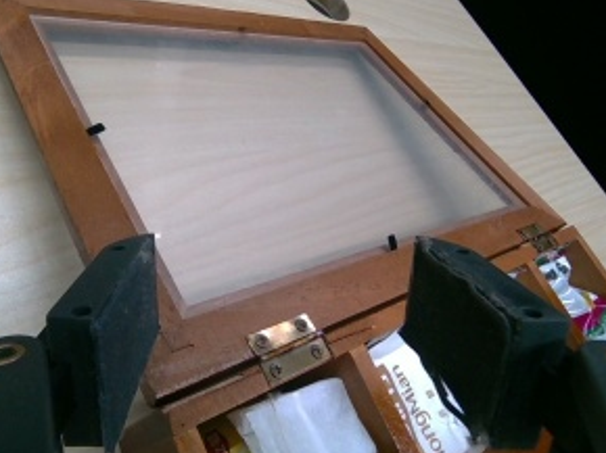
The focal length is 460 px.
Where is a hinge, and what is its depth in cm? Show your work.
Position in the image: (291, 347)
Edge pixels: (278, 324), (301, 373)
Size in pixels = √((301 − 278)² + (373 − 324)²) = 54 px
Real size ≈ 1.6 cm
Distance from the camera = focal length × real size ÷ size in pixels = 460 × 1.6 ÷ 54 = 13.6 cm
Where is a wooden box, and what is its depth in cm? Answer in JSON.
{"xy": [245, 136], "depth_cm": 24.4}
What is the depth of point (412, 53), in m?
0.392
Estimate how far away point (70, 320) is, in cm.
6.7
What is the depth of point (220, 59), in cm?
26.5
